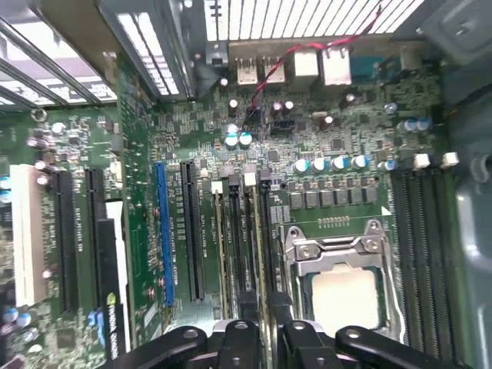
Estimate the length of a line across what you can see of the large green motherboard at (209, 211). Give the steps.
True size: about 28.1 cm
Opposite edges: (41, 215), (453, 207)
Size in the image = sqrt((453 - 41)^2 + (215 - 207)^2) = 412 px
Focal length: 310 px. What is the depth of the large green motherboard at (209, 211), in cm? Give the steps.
Depth = focal length * true size / size in the image = 310 * 28.1 / 412 = 21.1 cm
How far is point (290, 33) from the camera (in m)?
0.173
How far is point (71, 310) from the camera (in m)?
0.194
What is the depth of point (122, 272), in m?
0.132
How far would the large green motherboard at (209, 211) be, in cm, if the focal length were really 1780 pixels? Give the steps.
Depth = focal length * true size / size in the image = 1780 * 28.1 / 412 = 121.4 cm
